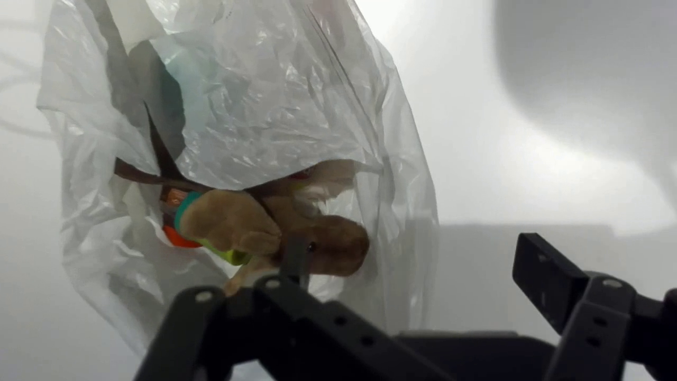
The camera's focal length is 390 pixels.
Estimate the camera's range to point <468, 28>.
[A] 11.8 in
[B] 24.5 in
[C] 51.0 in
A
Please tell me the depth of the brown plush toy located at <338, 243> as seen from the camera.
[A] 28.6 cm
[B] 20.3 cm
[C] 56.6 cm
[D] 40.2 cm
A
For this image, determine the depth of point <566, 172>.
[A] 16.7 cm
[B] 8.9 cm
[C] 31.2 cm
C
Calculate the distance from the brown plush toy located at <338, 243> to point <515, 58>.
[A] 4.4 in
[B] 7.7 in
B
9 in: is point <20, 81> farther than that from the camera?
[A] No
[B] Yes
B
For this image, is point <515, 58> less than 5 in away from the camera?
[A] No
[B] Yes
A
